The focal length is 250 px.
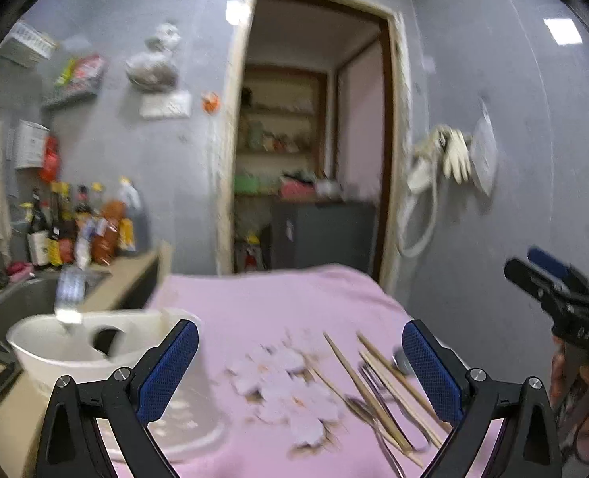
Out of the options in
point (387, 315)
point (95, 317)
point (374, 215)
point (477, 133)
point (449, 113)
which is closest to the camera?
point (95, 317)

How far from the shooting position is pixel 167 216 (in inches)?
29.34

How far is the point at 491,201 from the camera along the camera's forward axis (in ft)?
2.064

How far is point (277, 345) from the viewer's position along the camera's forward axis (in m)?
0.328

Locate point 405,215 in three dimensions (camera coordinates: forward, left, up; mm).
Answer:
(851, -417, 92)

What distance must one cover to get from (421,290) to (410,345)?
1057mm

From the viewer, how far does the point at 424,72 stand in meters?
0.840

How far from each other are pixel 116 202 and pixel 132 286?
31.3 cm

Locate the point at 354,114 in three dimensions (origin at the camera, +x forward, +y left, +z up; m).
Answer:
(1.615, -0.442, 0.937)

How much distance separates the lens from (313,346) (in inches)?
13.00

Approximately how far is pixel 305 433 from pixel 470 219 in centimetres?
88.3

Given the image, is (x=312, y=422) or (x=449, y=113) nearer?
(x=312, y=422)

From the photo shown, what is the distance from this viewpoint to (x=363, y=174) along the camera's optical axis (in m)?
1.565

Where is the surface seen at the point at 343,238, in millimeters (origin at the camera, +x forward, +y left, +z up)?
(1350, -273, 3)

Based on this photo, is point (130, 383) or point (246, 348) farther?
point (246, 348)

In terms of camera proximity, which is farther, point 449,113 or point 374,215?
point 374,215

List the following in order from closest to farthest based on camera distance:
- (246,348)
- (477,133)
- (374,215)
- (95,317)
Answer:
1. (95,317)
2. (246,348)
3. (477,133)
4. (374,215)

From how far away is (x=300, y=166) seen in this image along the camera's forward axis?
2178 mm

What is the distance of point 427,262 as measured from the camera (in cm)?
96.1

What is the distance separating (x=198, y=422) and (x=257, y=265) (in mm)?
1731

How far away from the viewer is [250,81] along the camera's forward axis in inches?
73.93

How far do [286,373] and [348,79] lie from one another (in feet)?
6.807

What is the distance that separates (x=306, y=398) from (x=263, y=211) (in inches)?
78.97
